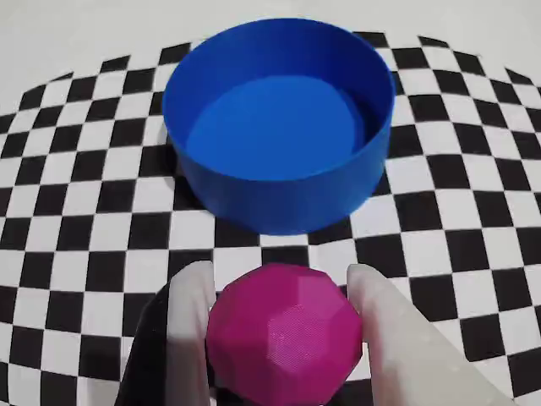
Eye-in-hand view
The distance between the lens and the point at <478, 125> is 23 centimetres.
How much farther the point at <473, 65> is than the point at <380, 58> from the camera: 6 centimetres.
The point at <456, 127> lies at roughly 23 centimetres from the camera.
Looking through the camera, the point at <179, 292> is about 10 centimetres away.
